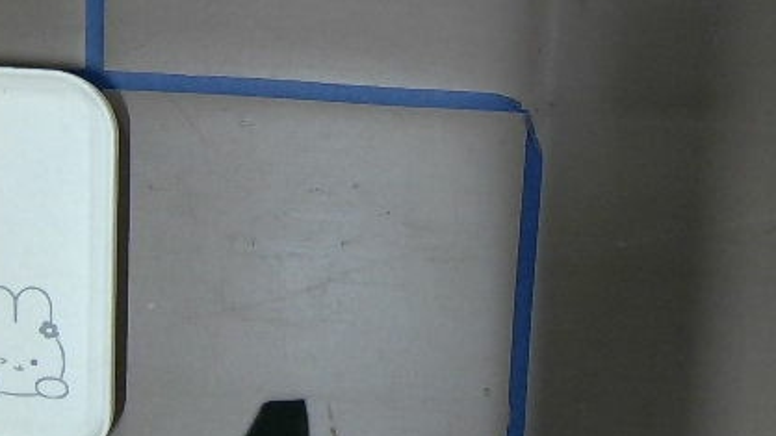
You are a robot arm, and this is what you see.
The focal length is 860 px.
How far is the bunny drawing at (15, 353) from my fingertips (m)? Approx. 0.441 m.
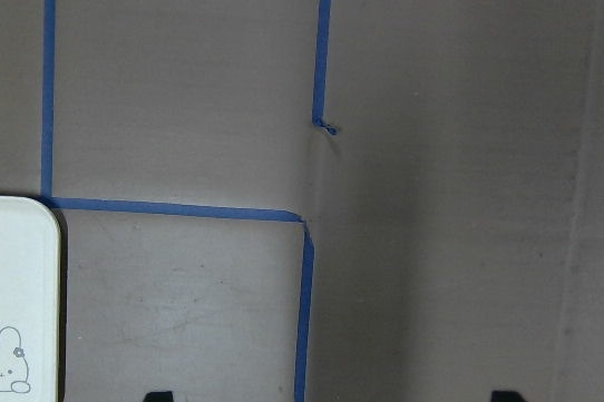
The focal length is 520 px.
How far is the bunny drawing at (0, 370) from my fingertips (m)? Approx. 0.443 m.
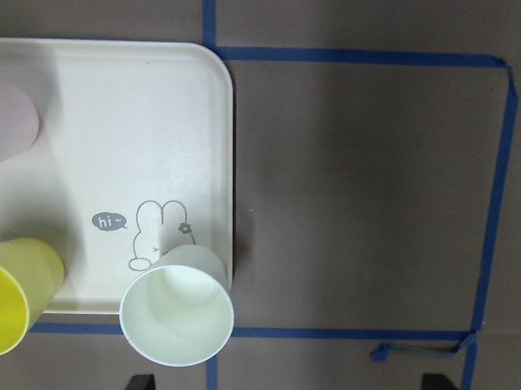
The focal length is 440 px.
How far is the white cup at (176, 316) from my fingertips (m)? Approx. 0.217 m.
